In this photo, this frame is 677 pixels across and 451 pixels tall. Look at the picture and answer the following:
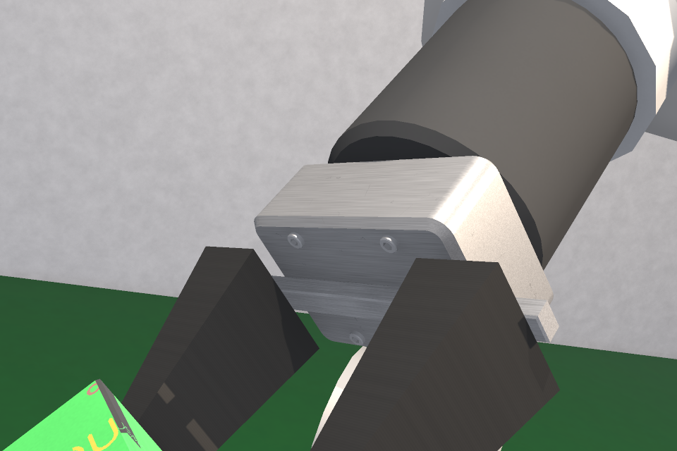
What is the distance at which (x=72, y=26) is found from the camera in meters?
2.900

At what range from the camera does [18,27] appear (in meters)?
2.855

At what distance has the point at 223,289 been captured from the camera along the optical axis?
0.226 metres

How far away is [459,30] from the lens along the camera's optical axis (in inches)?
9.77

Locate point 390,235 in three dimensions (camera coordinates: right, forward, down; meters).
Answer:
(0.013, 0.201, 0.002)

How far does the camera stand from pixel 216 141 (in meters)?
3.183

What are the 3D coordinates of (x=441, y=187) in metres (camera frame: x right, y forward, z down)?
(0.025, 0.199, -0.009)

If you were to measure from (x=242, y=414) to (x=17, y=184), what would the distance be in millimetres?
3045

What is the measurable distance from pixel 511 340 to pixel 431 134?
0.199 feet

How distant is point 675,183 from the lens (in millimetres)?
3828

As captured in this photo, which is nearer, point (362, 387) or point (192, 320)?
point (362, 387)

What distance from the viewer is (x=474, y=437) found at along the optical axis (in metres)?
0.178

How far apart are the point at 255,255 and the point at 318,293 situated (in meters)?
0.021

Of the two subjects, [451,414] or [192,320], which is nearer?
[451,414]

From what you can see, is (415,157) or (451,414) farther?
(415,157)

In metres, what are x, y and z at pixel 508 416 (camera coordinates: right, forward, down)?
(0.038, 0.184, 0.043)

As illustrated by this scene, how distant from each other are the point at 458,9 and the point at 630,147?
7.5 cm

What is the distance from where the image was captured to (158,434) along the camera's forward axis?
21.0 centimetres

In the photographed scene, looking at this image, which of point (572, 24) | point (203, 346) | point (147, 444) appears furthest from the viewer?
point (572, 24)

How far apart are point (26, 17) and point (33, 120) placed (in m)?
0.363

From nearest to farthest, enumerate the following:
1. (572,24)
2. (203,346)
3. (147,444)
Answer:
(147,444)
(203,346)
(572,24)

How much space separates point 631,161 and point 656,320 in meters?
0.881

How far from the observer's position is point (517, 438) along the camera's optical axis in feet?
9.737
